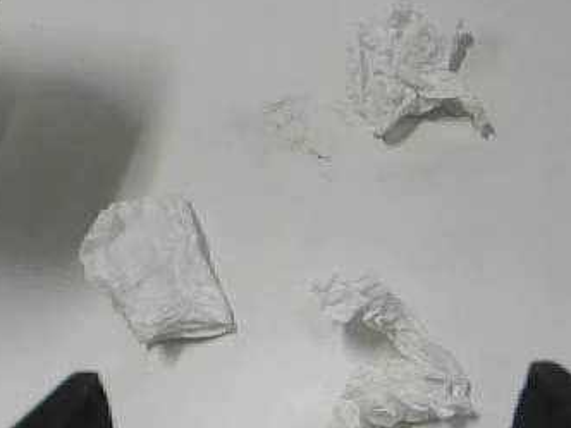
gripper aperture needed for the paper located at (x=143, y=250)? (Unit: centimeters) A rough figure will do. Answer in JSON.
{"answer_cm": 5}
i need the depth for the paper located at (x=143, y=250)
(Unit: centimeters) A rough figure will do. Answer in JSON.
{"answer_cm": 40}
